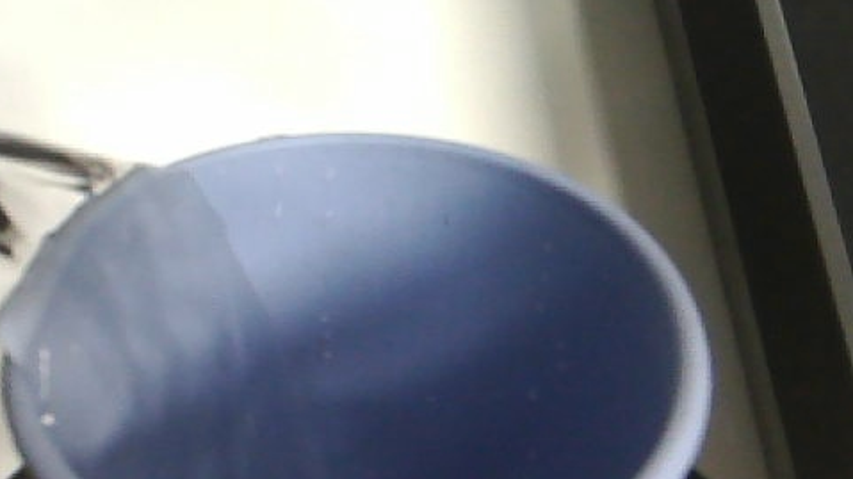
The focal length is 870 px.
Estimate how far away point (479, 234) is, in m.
0.13
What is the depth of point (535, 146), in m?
0.34
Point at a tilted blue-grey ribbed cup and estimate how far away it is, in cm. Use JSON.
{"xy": [373, 371], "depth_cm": 14.6}
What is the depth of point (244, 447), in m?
0.14
